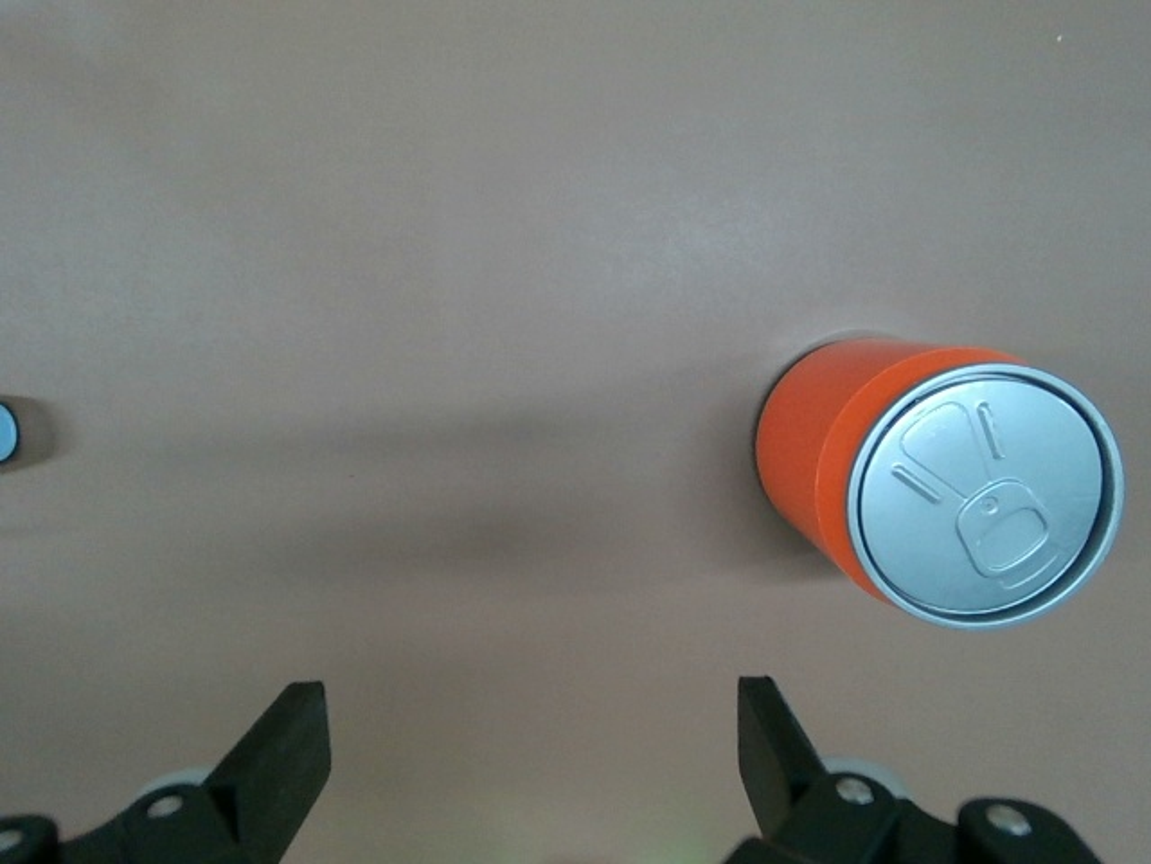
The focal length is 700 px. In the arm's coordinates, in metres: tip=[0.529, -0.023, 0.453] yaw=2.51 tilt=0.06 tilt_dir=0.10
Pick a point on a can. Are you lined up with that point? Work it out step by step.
Can: pixel (948, 472)
Spot straight below the gripper: (584, 422)
Error right in the picture ≈ 0.223 m
Error up in the picture ≈ -0.004 m
Picture right, in the arm's axes = (cos(yaw), sin(yaw)) = (cos(2.51), sin(2.51)) = (-0.807, 0.590)
Picture up, in the arm's axes = (-sin(yaw), cos(yaw)) = (-0.590, -0.807)
Move = error right × picture right + error up × picture up = 0.223 × (-0.807, 0.590) + (-0.004) × (-0.590, -0.807) = (-0.178, 0.135) m
New position = tip + move = (0.529, -0.023) + (-0.178, 0.135) = (0.351, 0.112) m
Length of the move = √((-0.178)² + 0.135²) = 0.223 m
Lined up (within 0.02 m)? 0.223 ≥ 0.02, so no
